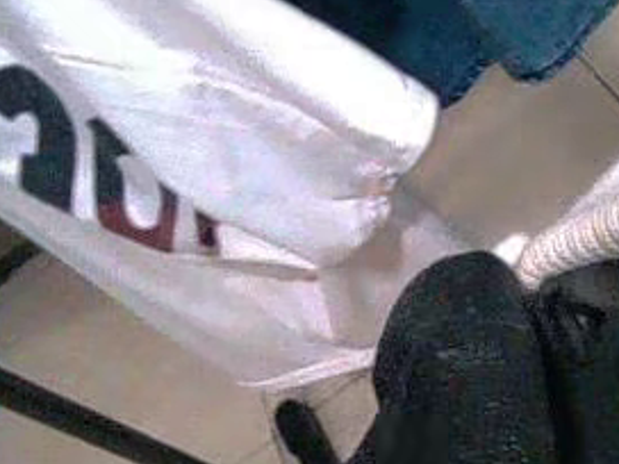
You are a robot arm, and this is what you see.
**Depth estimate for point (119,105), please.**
About 39.8 centimetres.

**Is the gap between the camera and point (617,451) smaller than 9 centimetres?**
yes

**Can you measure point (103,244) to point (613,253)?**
My estimate is 46.6 centimetres.

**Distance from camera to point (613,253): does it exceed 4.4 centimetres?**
yes

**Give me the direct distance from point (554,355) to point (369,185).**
Roughly 33.2 centimetres in a straight line.

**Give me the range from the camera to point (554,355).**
7.5 centimetres, roughly.

